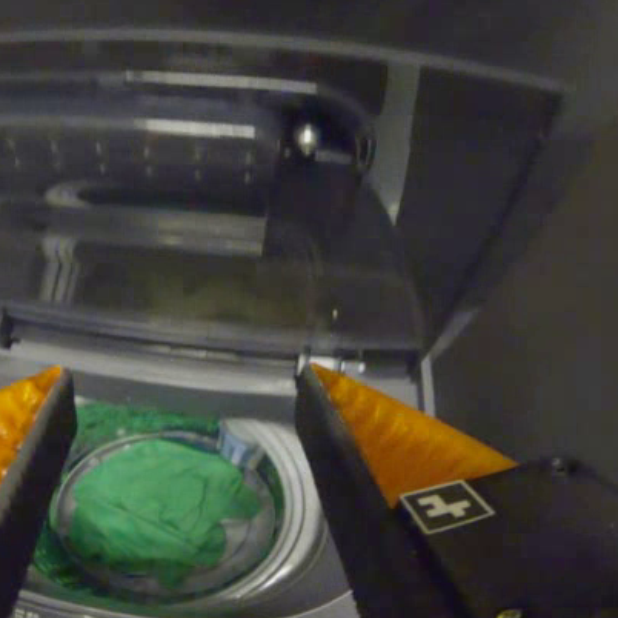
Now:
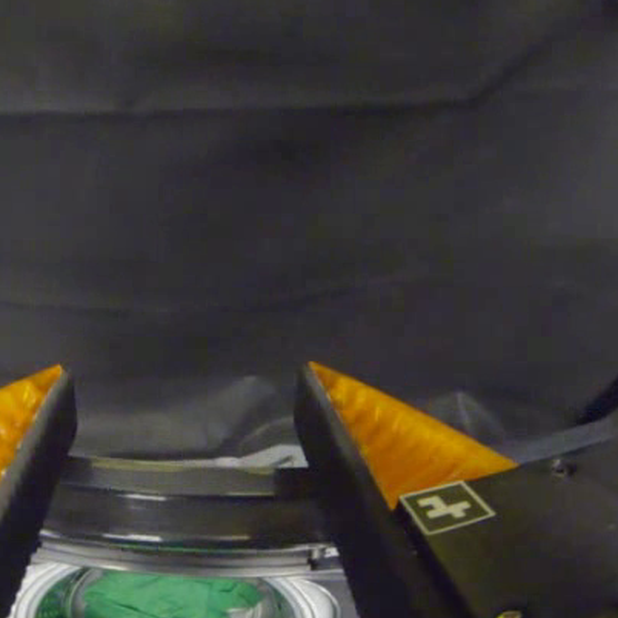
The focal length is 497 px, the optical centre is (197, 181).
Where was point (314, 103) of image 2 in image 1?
out of view
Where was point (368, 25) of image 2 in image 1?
out of view
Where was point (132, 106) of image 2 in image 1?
out of view
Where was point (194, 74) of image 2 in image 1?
out of view
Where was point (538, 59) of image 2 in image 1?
out of view
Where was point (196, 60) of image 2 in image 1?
out of view
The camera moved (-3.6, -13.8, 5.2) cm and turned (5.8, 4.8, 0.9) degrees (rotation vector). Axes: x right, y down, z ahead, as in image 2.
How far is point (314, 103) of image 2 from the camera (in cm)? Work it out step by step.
In image 1: out of view, so can't triangulate
Depth by eye ≈ 37.5 cm
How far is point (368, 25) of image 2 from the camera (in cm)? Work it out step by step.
In image 1: out of view, so can't triangulate
Depth by eye ≈ 33.0 cm
